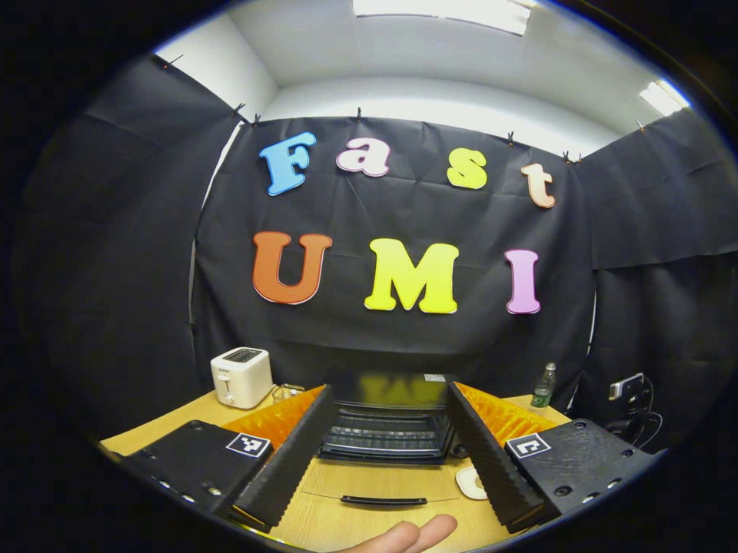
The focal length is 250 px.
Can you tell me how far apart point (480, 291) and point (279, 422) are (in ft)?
2.702

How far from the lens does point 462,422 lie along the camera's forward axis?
97 millimetres

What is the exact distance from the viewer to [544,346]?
2.451ft

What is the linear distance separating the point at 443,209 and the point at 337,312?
570 millimetres

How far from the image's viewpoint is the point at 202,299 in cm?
79.9

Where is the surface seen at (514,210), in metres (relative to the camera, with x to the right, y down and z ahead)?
(0.581, -0.309, 0.834)

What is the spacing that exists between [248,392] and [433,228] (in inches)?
32.73

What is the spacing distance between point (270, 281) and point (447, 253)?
63.3 cm

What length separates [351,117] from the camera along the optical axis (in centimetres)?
93.3

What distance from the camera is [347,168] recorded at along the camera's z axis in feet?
2.900

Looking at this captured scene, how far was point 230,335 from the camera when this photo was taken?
2.621 feet

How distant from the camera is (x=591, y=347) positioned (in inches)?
25.47

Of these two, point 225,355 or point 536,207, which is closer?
point 225,355

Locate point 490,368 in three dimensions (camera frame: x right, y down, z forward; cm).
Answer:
(43.2, 37.8, 74.9)

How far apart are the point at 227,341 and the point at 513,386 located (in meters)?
1.113

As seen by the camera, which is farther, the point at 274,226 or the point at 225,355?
the point at 274,226

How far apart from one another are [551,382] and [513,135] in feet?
4.373

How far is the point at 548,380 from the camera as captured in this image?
1.477 feet

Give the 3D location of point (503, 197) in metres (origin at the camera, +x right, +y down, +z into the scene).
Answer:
(0.544, -0.375, 0.850)

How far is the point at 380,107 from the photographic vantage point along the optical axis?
0.964 m
